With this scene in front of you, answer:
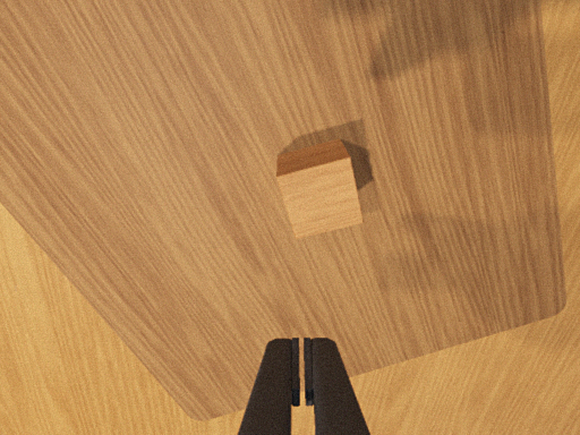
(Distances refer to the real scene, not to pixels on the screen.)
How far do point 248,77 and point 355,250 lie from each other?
0.479 ft

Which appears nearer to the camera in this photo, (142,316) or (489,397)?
(142,316)

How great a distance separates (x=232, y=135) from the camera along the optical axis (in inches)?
9.08

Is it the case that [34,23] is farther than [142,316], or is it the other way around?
[142,316]

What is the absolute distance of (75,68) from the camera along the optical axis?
211mm

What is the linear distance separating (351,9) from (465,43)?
0.07 metres

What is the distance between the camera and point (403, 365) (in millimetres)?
333

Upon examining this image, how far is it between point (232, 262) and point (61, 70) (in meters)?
0.17

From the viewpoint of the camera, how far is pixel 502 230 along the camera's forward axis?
266mm

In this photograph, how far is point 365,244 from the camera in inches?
10.61

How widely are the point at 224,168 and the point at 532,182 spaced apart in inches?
8.53

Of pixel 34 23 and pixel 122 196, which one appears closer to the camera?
pixel 34 23

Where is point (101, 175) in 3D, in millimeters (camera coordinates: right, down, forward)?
(-129, -29, 241)

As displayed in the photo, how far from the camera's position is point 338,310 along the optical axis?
0.30 m

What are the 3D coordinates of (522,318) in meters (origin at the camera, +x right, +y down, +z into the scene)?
(0.202, 0.088, 0.306)

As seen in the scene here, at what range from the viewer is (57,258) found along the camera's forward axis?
0.888ft

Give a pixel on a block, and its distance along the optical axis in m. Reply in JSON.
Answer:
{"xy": [318, 188], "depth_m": 0.202}

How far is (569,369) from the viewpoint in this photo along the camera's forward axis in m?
0.34
